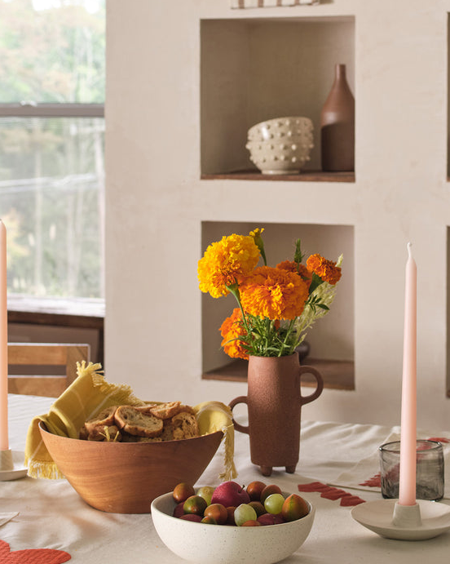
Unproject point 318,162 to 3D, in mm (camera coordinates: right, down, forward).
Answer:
(274, -349, 3211)

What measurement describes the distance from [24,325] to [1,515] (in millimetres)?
2249

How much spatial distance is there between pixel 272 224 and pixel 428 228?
64 cm

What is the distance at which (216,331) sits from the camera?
313 cm

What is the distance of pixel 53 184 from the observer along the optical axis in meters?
4.10

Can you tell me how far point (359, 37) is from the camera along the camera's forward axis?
281 centimetres

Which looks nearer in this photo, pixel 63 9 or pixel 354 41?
pixel 354 41

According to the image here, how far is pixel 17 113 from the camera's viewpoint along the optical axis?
13.4ft

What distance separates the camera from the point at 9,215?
4160 mm

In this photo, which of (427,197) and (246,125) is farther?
(246,125)

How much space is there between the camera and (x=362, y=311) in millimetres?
2878

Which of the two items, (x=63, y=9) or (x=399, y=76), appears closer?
(x=399, y=76)

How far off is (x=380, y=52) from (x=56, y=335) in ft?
4.66

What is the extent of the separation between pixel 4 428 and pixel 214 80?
1.72 meters

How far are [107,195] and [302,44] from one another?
73 centimetres

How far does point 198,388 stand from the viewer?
3.04 meters

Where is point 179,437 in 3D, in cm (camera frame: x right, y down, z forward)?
(-6, 20, 142)

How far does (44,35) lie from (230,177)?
1.44 metres

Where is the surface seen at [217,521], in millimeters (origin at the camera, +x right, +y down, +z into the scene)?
(-8, 255, 1171)

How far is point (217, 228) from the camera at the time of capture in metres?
3.12

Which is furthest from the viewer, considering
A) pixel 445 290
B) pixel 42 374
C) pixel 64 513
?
pixel 42 374

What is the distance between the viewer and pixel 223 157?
3.12m

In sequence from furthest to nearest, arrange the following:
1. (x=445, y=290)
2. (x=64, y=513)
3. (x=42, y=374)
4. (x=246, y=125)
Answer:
(x=42, y=374)
(x=246, y=125)
(x=445, y=290)
(x=64, y=513)
